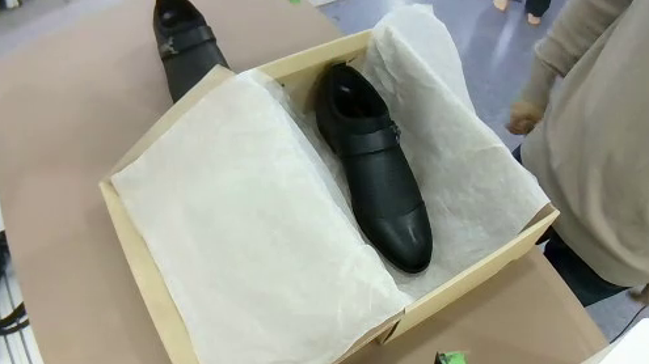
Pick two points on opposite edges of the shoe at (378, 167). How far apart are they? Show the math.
Physical size ≈ 6.8 cm
Opposite edges: (347, 180), (404, 157)
Size in the image = √((404 − 347)² + (180 − 157)²) = 61 px
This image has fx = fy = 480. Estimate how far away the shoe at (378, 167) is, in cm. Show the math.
Depth = focal length × physical size ÷ size in the image = 480 × 6.8 ÷ 61 = 53.5 cm
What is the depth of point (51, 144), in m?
0.672
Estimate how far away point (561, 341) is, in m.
0.494
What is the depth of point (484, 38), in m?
1.846
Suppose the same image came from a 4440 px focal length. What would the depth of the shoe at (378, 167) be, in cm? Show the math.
Depth = focal length × physical size ÷ size in the image = 4440 × 6.8 ÷ 61 = 495.0 cm
